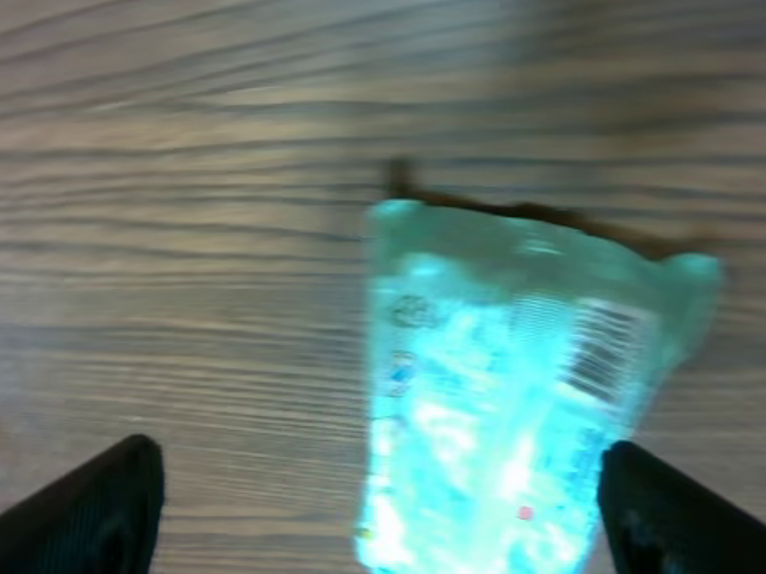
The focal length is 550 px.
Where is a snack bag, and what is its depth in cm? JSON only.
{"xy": [535, 326], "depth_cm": 13.1}
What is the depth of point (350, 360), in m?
0.174
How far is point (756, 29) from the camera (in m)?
0.108
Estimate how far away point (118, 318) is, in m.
0.189
